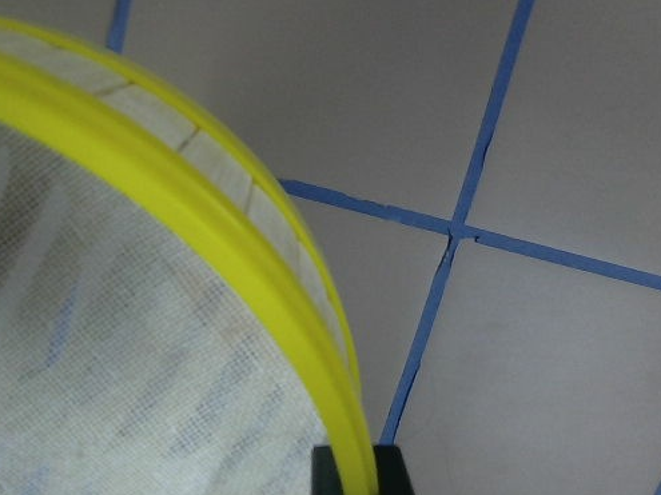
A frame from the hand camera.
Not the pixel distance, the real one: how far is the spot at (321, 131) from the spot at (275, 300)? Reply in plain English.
Roughly 0.294 m.

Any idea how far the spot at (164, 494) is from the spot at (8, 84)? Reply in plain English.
Approximately 0.115 m.

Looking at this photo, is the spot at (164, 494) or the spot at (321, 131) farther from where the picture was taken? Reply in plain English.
The spot at (321, 131) is farther.

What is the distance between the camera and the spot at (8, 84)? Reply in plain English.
Maybe 0.094 m.

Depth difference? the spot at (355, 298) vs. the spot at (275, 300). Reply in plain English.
Something like 0.316 m.

